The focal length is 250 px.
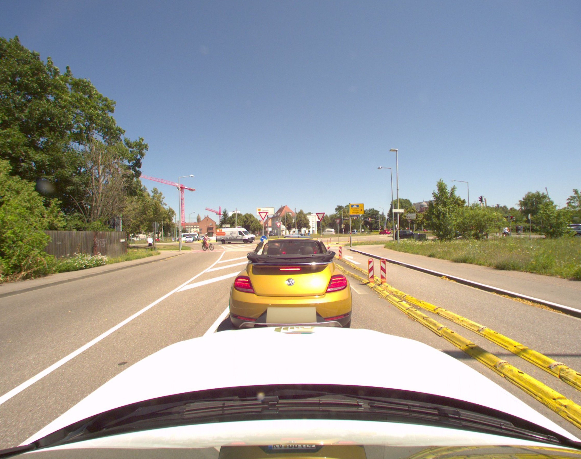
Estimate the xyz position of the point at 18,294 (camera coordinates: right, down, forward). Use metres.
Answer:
(-8.55, 2.01, 7.87)

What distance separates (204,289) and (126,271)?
313 inches

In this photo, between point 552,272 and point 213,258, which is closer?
point 552,272

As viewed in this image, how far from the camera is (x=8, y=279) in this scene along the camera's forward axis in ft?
30.6

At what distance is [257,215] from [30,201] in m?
16.1

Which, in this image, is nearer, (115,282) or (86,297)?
(86,297)

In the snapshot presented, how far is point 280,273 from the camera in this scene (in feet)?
11.6

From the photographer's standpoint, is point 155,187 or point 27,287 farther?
point 155,187

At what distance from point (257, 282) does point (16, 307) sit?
6.93m

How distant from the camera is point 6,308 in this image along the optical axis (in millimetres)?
6039

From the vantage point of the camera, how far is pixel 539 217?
2344 cm

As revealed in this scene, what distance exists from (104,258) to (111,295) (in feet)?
33.9

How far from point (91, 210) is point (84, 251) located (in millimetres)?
3941

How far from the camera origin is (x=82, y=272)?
11.9 meters

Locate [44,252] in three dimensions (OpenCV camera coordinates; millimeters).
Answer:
(-10382, 982, 10584)

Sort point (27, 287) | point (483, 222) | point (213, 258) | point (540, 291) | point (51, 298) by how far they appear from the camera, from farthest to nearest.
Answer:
1. point (483, 222)
2. point (213, 258)
3. point (27, 287)
4. point (51, 298)
5. point (540, 291)

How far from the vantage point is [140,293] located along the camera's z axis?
697 cm

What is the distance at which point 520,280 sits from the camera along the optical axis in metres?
6.74

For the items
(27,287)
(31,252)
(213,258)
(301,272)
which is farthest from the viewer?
(213,258)

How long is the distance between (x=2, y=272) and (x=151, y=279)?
4.76 meters

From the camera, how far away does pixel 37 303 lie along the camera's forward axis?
650 cm

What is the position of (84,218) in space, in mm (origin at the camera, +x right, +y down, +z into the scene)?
(-13760, -688, 16781)

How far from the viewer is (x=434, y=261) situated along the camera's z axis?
37.3ft
